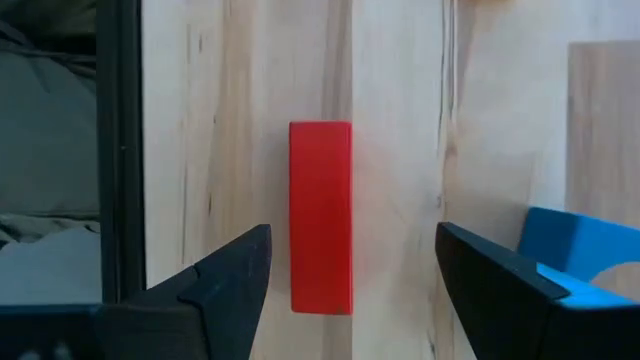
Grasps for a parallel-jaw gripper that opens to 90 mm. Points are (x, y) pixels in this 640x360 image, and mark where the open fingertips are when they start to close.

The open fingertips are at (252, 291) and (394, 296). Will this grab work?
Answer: Yes

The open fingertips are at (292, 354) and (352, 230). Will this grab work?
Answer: No

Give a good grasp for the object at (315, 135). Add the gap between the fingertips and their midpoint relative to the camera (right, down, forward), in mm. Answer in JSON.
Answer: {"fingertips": [[267, 215], [377, 216]], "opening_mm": 46, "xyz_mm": [-2, 15, 136]}

